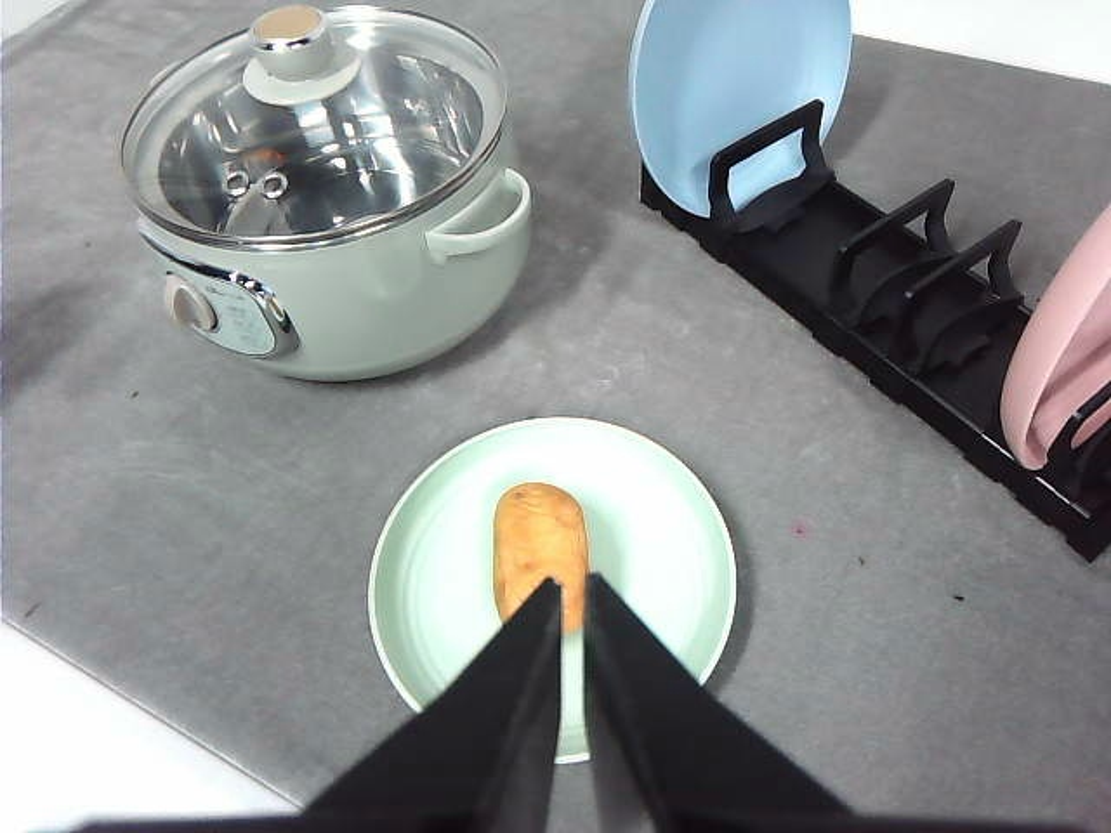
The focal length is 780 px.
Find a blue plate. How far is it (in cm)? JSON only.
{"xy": [719, 68], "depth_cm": 56.4}
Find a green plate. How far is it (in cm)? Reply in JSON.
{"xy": [657, 533], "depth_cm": 45.9}
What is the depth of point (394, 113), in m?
0.561
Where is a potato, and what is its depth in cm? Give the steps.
Pixel: (539, 519)
Opposite edges: (493, 557), (587, 557)
Span in pixels = 587 − 493 = 94 px
Actual span ≈ 4.9 cm
Depth = focal length × actual span / span in pixels = 780 × 4.9 / 94 = 40.7 cm
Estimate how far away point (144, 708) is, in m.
0.423
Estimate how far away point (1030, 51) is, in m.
0.708
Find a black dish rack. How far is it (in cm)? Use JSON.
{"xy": [858, 308], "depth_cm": 52.7}
